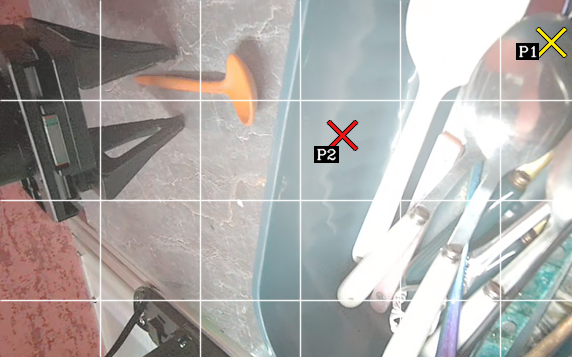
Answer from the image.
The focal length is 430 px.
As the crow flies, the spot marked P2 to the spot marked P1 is nine centimetres.
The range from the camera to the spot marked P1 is thirteen centimetres.
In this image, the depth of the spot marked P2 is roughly eighteen centimetres.
